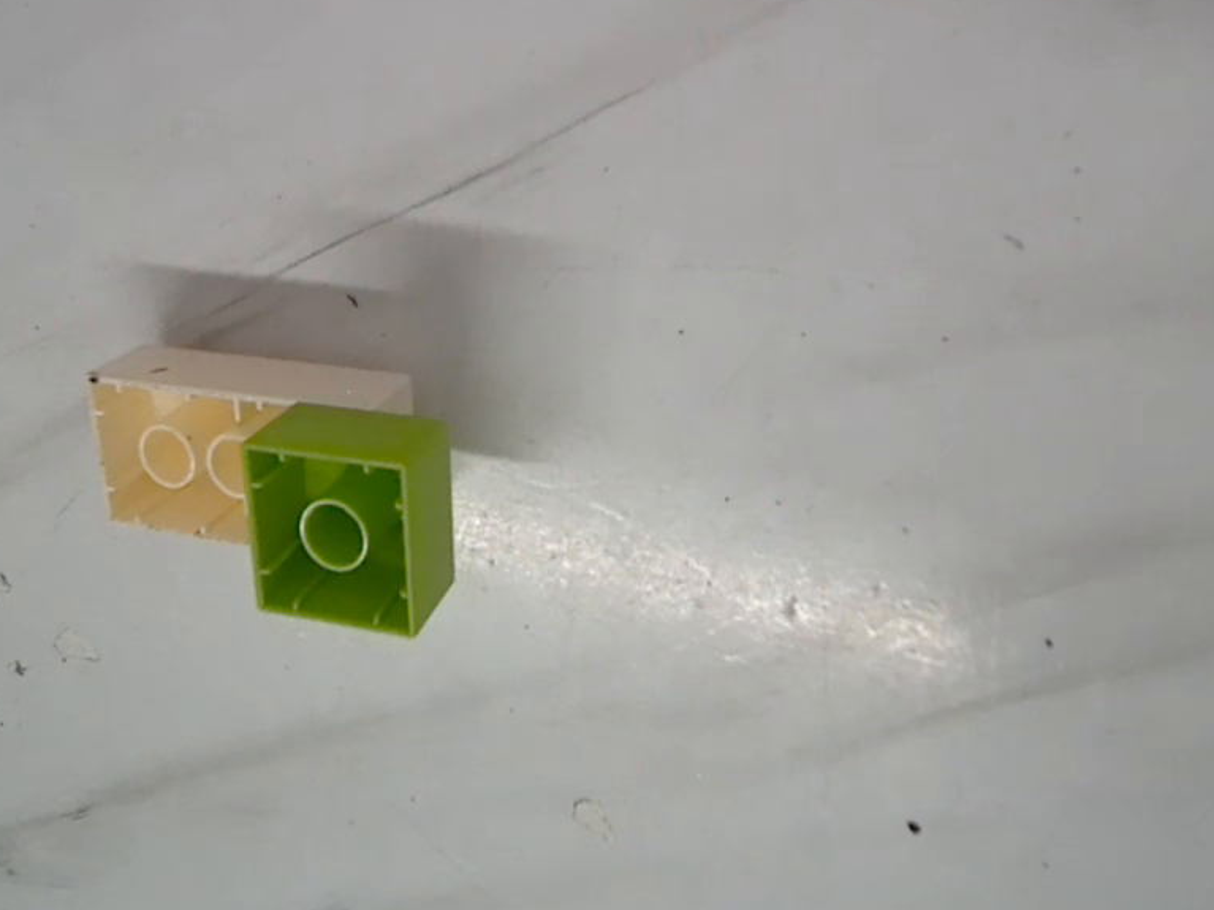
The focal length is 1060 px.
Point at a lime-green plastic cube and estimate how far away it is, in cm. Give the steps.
Pixel: (349, 475)
Edges: (249, 519), (453, 519)
Apparent span = 453 - 249 = 204 px
Physical span ≈ 3.7 cm
Distance = focal length * physical span / apparent span = 1060 * 3.7 / 204 = 19.2 cm
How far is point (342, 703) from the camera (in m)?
0.25
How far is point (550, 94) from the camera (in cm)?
19.0
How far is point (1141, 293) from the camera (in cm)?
17.2
